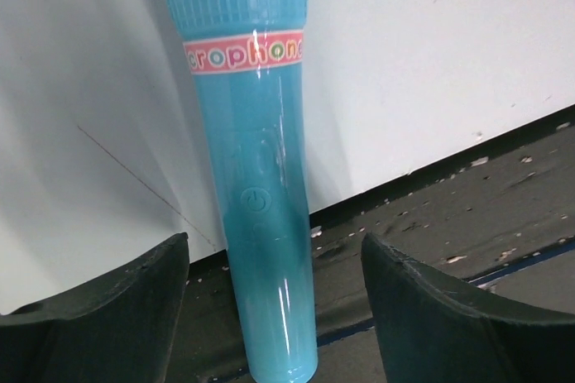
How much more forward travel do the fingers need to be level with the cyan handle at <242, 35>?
11mm
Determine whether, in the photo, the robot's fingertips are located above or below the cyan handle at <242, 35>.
below
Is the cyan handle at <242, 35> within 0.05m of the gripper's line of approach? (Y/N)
N
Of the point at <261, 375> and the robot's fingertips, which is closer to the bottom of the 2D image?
the point at <261, 375>
